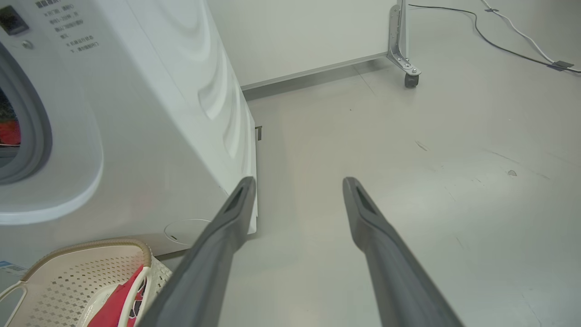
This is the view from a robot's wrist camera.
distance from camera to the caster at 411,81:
763 millimeters
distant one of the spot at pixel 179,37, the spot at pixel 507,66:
the spot at pixel 507,66
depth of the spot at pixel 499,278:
360 millimeters
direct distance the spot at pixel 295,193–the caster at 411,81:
585 millimeters
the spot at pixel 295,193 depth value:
579 millimeters
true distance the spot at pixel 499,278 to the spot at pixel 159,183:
580 millimeters
